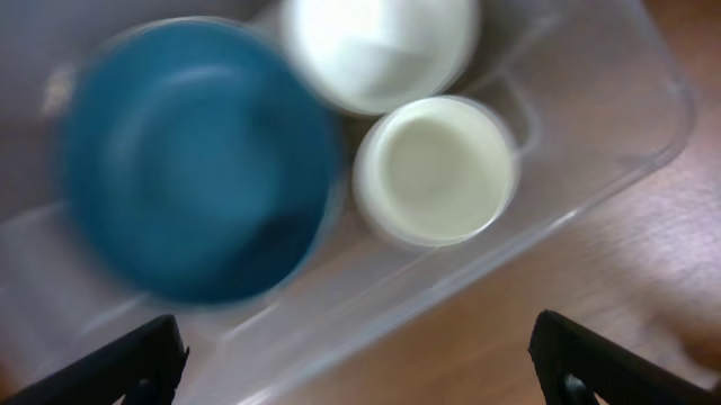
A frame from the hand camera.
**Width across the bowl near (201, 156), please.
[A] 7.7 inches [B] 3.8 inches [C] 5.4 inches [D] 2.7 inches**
[A] 7.7 inches

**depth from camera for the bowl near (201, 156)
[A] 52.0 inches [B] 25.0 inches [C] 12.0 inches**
[C] 12.0 inches

